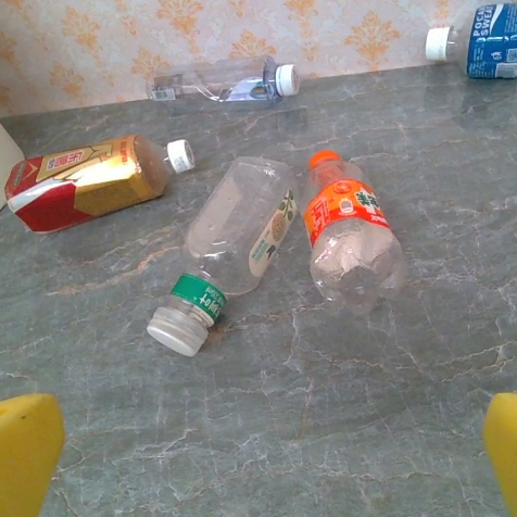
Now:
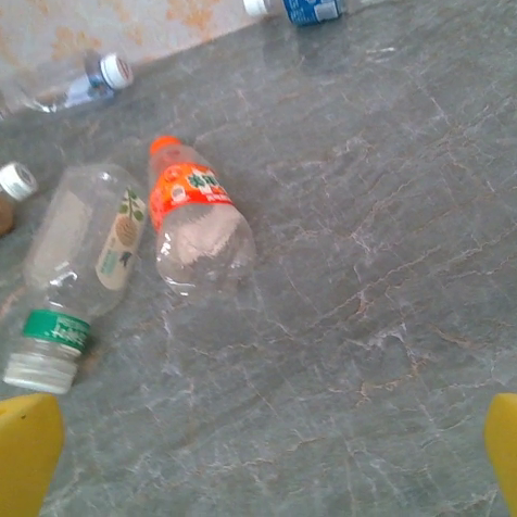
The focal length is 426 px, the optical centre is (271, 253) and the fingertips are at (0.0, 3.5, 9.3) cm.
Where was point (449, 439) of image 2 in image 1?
out of view
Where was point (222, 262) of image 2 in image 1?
[376, 279]
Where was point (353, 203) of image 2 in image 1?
[504, 259]
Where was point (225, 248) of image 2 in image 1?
[382, 268]
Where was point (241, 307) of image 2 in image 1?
[372, 327]
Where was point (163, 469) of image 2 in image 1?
[270, 454]
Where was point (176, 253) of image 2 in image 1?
[337, 259]
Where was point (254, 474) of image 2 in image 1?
[361, 487]
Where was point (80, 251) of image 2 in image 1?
[239, 234]
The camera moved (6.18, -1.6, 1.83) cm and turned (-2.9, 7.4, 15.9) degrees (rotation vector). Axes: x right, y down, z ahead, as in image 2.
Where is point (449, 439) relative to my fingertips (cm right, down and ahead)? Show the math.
Match in image 1: out of view, so can't triangulate
Depth ≈ 21.6 cm
Right of the camera = (x - centre x) · depth / focal length = (449 - 271) · 21.6 / 426 = 9.0 cm
Down from the camera = (y - centre y) · depth / focal length = (439 - 253) · 21.6 / 426 = 9.4 cm
From the fingertips = (right, down, depth) - fingertips = (9.0, 9.4, 21.6) - (0.0, 3.5, 9.3) = (9.0, 5.9, 12.3) cm
Would closing now pinch that exact spot? no
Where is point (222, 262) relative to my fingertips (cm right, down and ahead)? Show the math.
Match in image 1: (376, 279)
Lens distortion: small
With the camera's turn undone = (376, 279) rotated by (2.9, -7.4, -15.9) degrees = (320, 236)
Parallax in x = 320 - 222 = 98 px
Pixels from centre = 320 - 271 = 49 px
Depth = (focal length · move right - pixels from centre · move ahead) / parallax = (426 · 6.18 - 49 · 1.83) / 98 = (2632.68 - 89.67) / 98 = 2543.01 / 98 = 25.9 cm
Right of the camera = (x - centre x) · depth / focal length = (222 - 271) · 25.9 / 426 = -3.0 cm
Down from the camera = (y - centre y) · depth / focal length = (262 - 253) · 25.9 / 426 = 0.5 cm
From the fingertips = (right, down, depth) - fingertips = (-3.0, 0.5, 25.9) - (0.0, 3.5, 9.3) = (-3.0, -3.0, 16.6) cm
Would closing now pinch that exact spot? no
